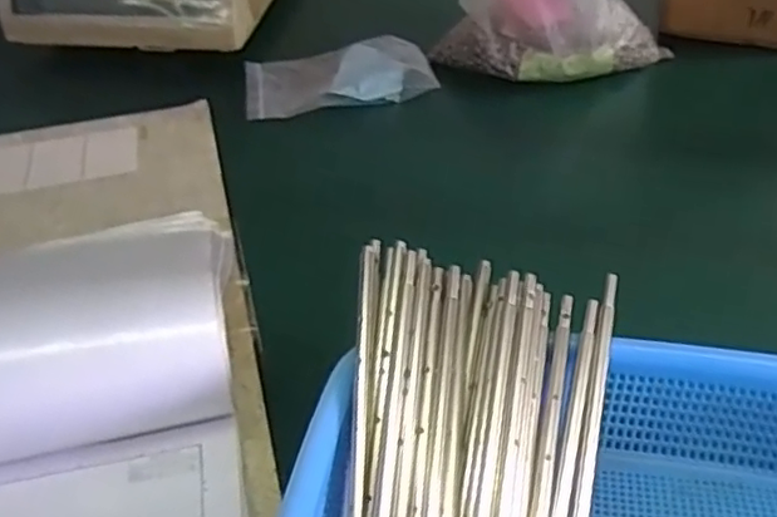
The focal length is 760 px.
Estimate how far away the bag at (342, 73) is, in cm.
75.9
